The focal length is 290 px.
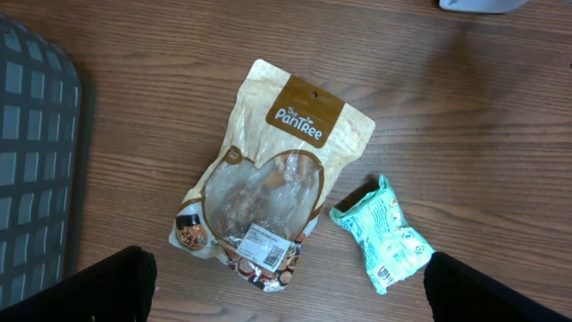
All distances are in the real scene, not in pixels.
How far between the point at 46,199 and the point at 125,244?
0.106 metres

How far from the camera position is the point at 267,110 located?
313 mm

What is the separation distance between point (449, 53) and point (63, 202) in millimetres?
450

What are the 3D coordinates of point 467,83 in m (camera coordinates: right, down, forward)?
(0.208, -0.090, 0.332)

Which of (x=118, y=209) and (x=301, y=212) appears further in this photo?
(x=118, y=209)

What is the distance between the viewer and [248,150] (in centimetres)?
31.8

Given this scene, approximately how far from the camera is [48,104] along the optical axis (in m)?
0.258

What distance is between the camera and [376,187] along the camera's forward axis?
0.337 meters

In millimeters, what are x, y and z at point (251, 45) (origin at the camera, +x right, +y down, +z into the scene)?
(-42, -136, 338)

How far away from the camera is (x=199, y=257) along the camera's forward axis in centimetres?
31.4

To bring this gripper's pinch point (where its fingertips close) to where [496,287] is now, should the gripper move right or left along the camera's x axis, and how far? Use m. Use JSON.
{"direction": "right", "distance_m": 0.051}

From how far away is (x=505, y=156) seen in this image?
1.090 feet

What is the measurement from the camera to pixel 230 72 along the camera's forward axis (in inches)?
13.36

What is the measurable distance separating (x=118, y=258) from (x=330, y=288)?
0.304 m

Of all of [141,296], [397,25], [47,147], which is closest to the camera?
[141,296]

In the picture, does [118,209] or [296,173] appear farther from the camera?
[118,209]

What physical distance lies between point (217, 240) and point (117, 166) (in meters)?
0.155

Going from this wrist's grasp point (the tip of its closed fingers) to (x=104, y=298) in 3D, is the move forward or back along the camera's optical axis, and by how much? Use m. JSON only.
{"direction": "back", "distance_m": 0.021}

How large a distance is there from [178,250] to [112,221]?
0.088 m

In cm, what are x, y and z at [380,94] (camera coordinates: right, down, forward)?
(10.7, -7.8, 33.5)

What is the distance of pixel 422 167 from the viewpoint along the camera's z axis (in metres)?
0.335

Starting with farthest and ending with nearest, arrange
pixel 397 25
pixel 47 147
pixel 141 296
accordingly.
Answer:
1. pixel 397 25
2. pixel 47 147
3. pixel 141 296

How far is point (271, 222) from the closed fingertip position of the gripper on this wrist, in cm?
21.8

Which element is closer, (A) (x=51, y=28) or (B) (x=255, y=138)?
(B) (x=255, y=138)

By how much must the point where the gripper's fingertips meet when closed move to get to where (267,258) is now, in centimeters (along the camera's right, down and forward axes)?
(-2.0, 6.9, 21.6)

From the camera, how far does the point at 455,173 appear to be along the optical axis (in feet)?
1.097

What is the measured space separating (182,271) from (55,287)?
0.308 metres
